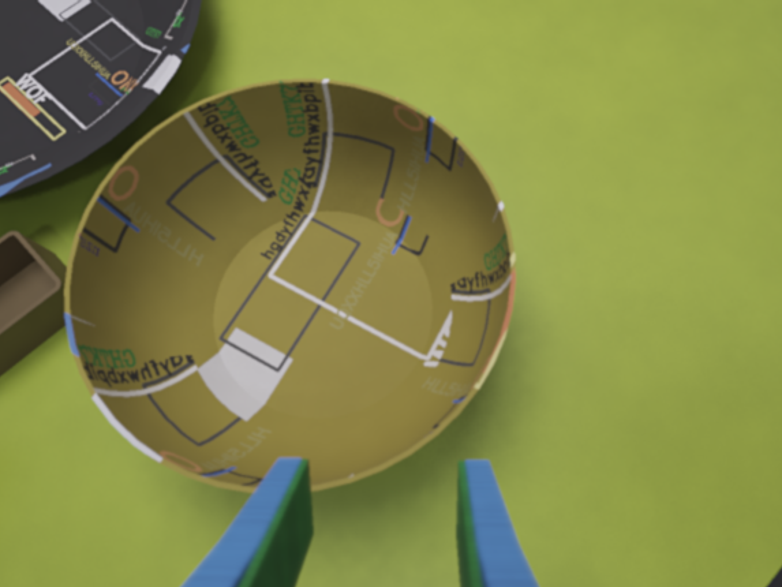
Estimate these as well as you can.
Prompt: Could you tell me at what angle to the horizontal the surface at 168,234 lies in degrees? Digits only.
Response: 61

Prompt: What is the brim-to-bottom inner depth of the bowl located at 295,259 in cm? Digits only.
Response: 6.1

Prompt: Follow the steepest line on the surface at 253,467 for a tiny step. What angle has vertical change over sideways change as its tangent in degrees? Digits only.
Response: 72

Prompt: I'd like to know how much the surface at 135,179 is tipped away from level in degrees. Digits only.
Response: 86

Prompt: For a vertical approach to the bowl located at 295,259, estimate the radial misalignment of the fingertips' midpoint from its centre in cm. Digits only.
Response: 9.2

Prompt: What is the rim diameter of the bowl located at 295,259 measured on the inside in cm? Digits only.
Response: 16.8

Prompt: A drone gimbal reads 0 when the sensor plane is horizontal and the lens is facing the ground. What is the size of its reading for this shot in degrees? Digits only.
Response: 20

